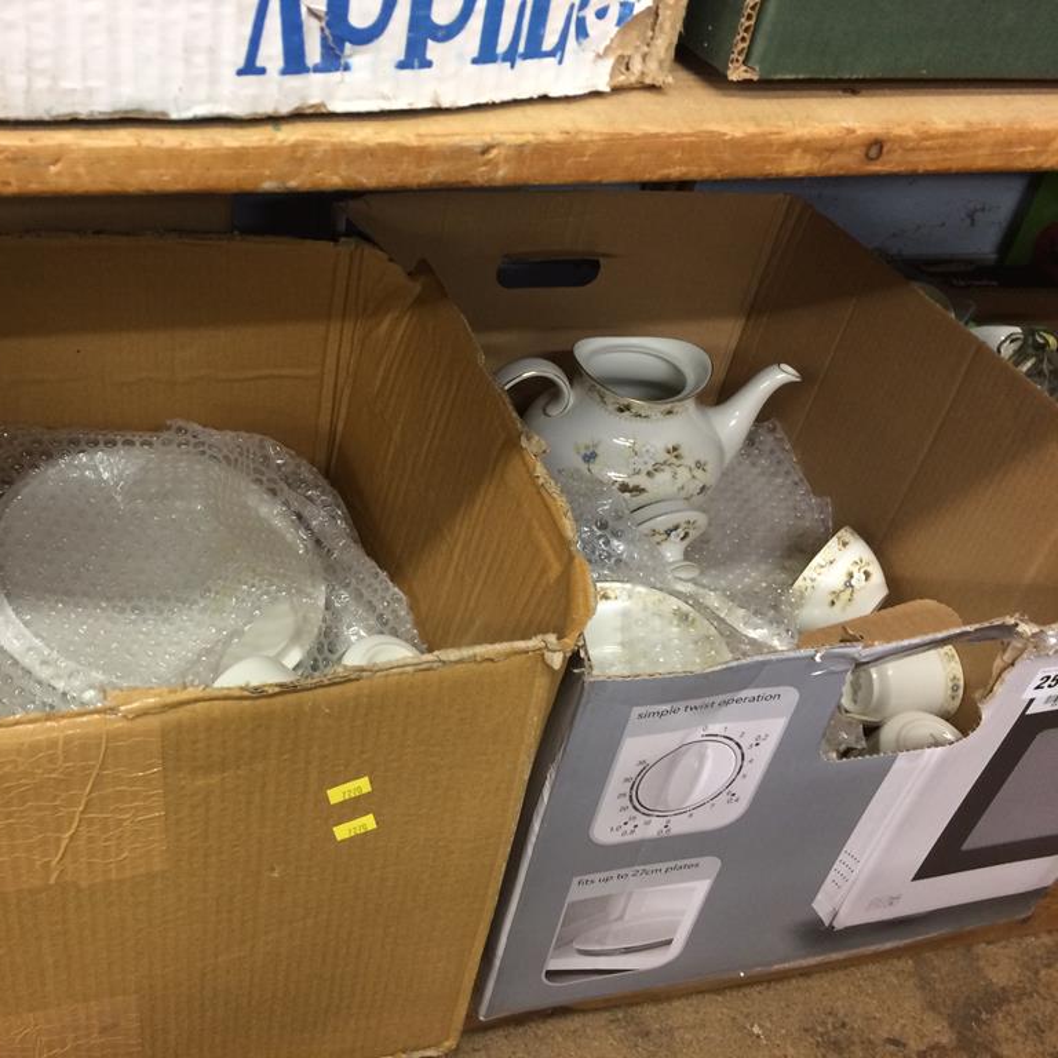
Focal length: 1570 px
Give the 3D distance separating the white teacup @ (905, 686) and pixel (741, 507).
I get 22 centimetres.
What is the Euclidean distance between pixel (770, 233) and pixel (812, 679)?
That's roughly 45 centimetres.
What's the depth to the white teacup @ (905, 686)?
The camera is 101 centimetres from the white teacup @ (905, 686).
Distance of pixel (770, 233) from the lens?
About 117 centimetres.
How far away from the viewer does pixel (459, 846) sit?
About 86 centimetres from the camera.
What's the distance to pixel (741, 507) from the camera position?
Somewhere near 118 centimetres.
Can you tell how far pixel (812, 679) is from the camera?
Looks like 84 centimetres.
